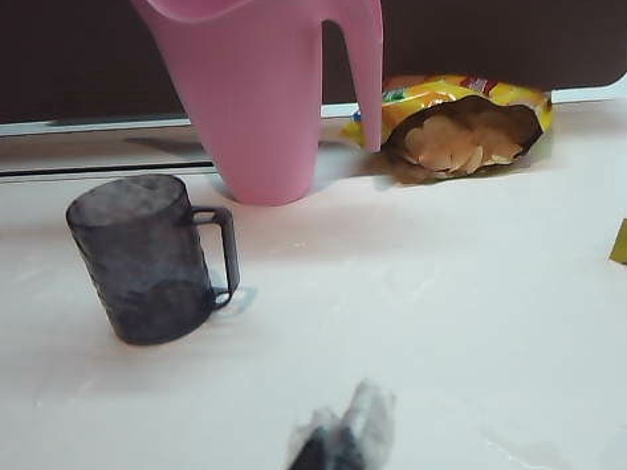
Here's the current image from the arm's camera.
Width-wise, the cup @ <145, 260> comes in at 10.2 cm.
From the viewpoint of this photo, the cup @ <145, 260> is 39.3 cm away.
